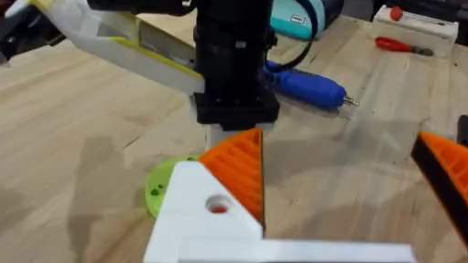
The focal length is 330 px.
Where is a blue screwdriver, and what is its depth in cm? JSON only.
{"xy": [301, 85], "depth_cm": 52.0}
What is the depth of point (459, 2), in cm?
123.8
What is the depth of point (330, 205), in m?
0.369
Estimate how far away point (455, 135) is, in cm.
50.7
